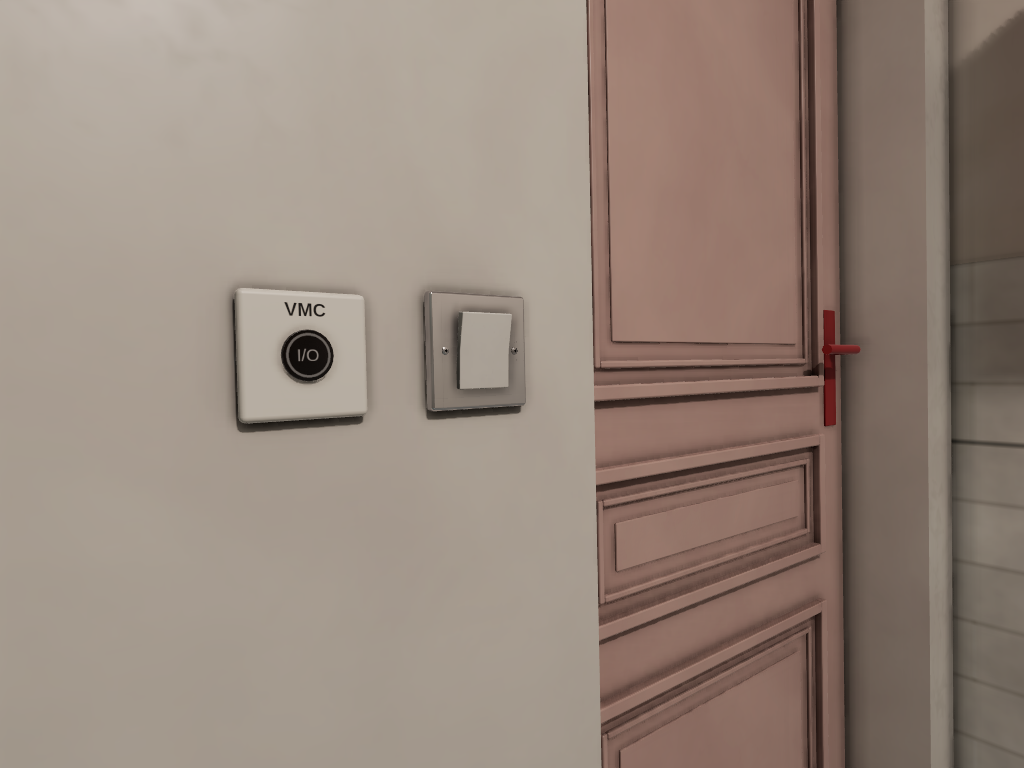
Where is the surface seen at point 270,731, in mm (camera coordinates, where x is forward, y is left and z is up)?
(378, 148, -213)

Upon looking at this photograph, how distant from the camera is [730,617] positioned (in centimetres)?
89.5

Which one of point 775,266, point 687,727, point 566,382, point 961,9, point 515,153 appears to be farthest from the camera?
point 961,9

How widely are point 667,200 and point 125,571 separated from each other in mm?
711

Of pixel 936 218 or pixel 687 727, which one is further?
pixel 936 218

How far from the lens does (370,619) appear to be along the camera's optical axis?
417mm

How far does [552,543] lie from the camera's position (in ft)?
1.686

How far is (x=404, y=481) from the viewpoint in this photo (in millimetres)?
432

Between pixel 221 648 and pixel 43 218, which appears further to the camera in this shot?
pixel 221 648

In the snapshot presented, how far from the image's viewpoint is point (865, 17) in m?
1.046

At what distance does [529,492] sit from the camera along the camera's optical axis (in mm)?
499

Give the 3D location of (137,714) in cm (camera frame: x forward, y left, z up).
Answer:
(33.5, 20.4, -18.0)

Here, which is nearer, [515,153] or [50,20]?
[50,20]

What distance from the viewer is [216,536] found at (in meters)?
0.359

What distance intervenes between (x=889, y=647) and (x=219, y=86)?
4.047 feet

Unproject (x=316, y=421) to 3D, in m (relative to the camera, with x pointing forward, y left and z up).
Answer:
(0.394, 0.125, -0.024)

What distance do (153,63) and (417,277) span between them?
19.2 centimetres

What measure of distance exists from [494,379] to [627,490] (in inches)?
14.42

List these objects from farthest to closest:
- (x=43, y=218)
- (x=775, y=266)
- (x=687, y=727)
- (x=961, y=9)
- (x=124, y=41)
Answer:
(x=961, y=9), (x=775, y=266), (x=687, y=727), (x=124, y=41), (x=43, y=218)

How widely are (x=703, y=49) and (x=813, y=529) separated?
0.771 metres

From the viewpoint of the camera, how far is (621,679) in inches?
29.84

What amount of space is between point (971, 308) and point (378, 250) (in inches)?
41.13

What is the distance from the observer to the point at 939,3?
3.325 ft
